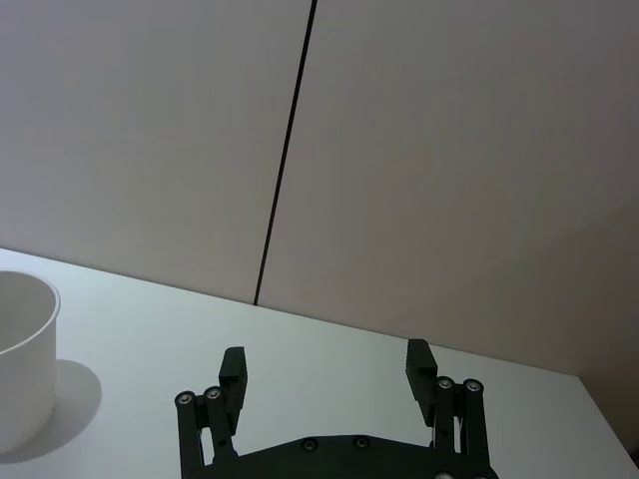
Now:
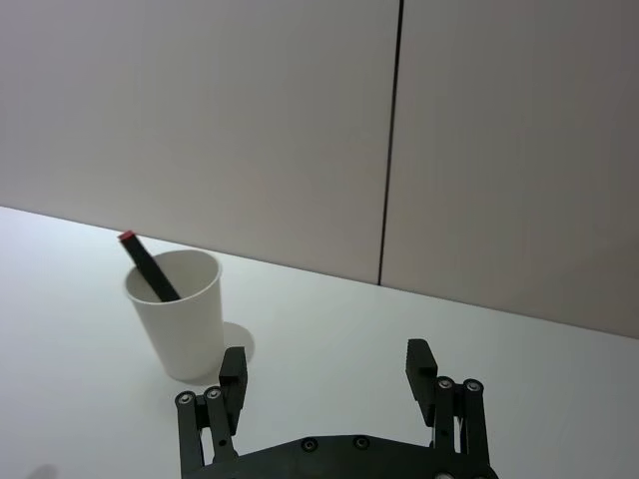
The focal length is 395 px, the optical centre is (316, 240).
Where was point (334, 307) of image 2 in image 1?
[205, 333]
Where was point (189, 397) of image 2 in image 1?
on the gripper
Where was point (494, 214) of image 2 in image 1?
[383, 237]
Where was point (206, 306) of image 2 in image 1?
[29, 359]
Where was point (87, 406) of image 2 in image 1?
out of view
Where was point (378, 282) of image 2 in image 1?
[254, 302]
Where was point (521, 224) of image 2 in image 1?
[407, 249]
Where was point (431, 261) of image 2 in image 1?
[315, 281]
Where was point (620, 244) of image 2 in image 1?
[487, 274]
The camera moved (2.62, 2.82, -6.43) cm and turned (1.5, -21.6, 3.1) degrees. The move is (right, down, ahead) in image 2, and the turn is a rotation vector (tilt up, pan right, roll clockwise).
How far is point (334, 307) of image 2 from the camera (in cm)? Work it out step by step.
Same point in image 1: (205, 333)
Lens distortion: small
With the camera's turn undone = (205, 333) rotated by (-1.5, 21.6, -3.1) degrees = (362, 343)
Disparity in y = 343 - 307 = 36 px
Pixels from centre = 343 - 240 = 103 px
Depth = (focal length * move down - pixels from centre * move ahead) / disparity = (395 * 2.82 - 103 * (-6.43)) / 36 = (1113.9 - (-662.29)) / 36 = 1776.19 / 36 = 49.3 cm
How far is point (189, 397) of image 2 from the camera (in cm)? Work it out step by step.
Same point in image 1: it moves with the camera, so can't triangulate
Depth by eye ~ 15.1 cm
